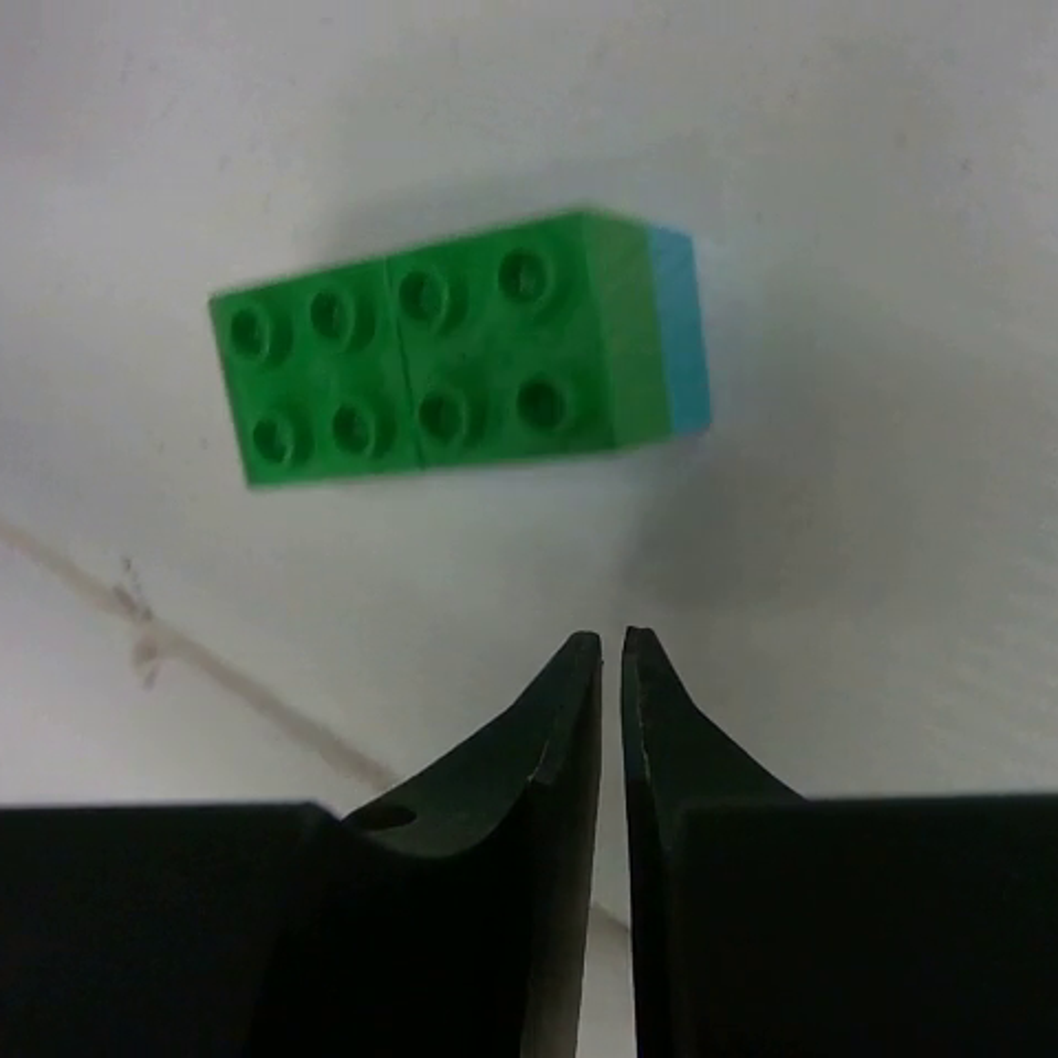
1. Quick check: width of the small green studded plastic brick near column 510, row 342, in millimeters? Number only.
30
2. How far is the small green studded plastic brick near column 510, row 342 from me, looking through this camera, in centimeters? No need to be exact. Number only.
11
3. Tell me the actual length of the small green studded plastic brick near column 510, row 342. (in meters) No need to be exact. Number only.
0.07
